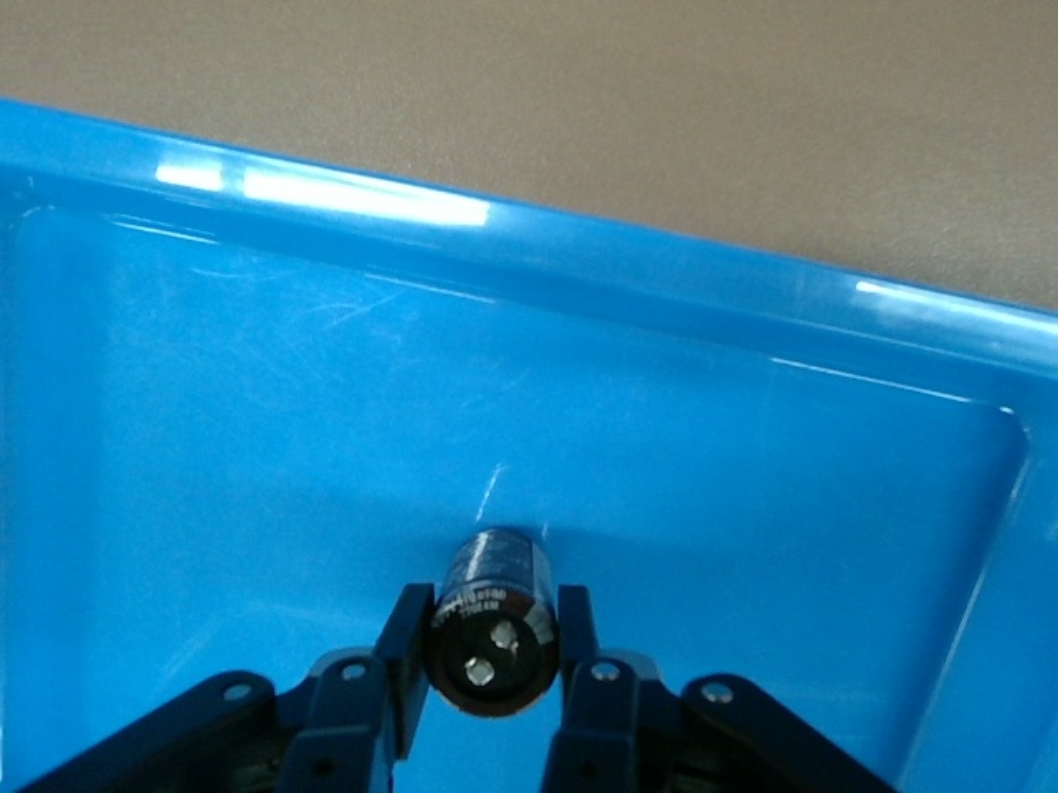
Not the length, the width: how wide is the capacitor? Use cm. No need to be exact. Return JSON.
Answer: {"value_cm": 3}
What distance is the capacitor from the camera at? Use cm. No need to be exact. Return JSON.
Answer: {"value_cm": 14}
